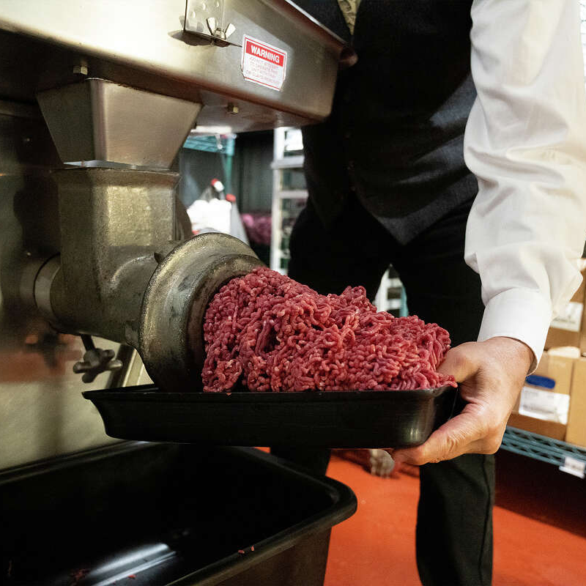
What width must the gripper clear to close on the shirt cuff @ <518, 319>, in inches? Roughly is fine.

3 inches

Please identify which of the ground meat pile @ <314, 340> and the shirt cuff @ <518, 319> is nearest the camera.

The ground meat pile

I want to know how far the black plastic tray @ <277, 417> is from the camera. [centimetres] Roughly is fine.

60 centimetres

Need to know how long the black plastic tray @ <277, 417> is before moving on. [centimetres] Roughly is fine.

31 centimetres

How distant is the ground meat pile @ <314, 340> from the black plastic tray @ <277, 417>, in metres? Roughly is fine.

0.08 metres

